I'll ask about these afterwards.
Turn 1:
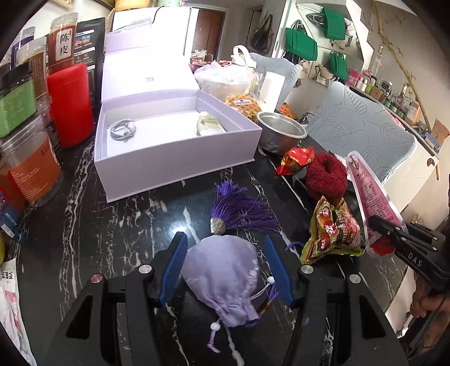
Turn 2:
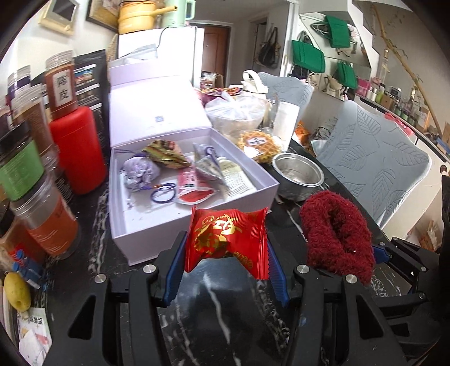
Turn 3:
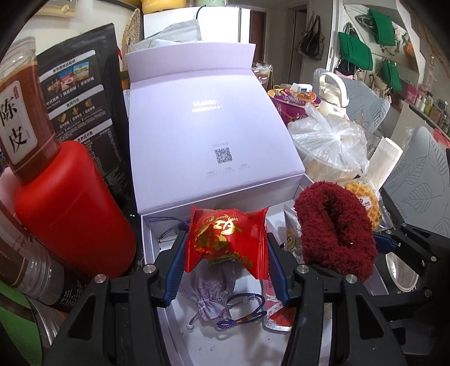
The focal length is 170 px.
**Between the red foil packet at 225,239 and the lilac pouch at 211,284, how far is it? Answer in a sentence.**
The 3D distance between the lilac pouch at 211,284 and the red foil packet at 225,239 comes to 64 millimeters.

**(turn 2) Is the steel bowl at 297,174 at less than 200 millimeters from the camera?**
No

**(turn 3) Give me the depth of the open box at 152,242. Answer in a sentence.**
The range from the camera to the open box at 152,242 is 175 millimeters.

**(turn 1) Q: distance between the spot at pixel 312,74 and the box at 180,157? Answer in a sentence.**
Going straight from the spot at pixel 312,74 to the box at 180,157 covers 2492 millimeters.

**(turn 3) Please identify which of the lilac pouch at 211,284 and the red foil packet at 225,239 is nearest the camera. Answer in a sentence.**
Of the lilac pouch at 211,284 and the red foil packet at 225,239, the one in front from the camera's view is the red foil packet.

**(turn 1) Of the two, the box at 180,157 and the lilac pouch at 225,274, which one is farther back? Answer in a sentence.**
As for the box at 180,157 and the lilac pouch at 225,274, the farther away is the box.

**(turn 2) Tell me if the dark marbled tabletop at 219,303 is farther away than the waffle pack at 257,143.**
No

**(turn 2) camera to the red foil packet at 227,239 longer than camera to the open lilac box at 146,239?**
No

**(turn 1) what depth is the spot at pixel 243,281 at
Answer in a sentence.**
Looking through the camera, the spot at pixel 243,281 is about 110 millimeters away.

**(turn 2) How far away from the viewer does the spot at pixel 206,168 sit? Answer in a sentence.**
From where the picture was taken, the spot at pixel 206,168 is about 256 millimeters away.

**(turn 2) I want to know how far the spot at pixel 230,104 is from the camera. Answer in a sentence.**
From where the picture was taken, the spot at pixel 230,104 is about 375 millimeters away.

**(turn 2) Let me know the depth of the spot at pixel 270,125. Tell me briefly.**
The depth of the spot at pixel 270,125 is 511 millimeters.

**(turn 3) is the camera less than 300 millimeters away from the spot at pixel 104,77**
Yes

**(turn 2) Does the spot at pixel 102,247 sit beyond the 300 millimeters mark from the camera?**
No

